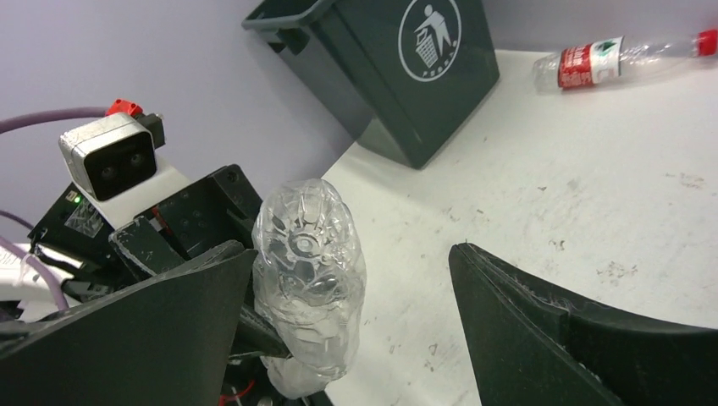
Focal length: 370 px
(1) How far off is pixel (503, 189) from whoever took this picture (centimetres)? Answer in JSON.
Solution: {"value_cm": 55.8}
(2) How far from pixel (510, 142) is pixel (503, 189) (centimetres)? Answer in JSON.
Solution: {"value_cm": 9.9}
(3) Based on this photo, what's the distance between pixel (674, 319) and pixel (537, 77) (centimetres)? Answer in JSON.
Solution: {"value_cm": 41.5}
(4) Distance of pixel (537, 77) from the lens (centimetres)? Answer in JSON.
Solution: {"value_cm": 61.5}
(5) How far is pixel (611, 295) from me, looking through this camera (centimetres)? Answer in JSON.
Solution: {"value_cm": 39.8}
(6) Identify whichever of pixel (674, 319) and pixel (69, 95) lies farther from the camera. Answer in JSON.
Solution: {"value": "pixel (69, 95)"}
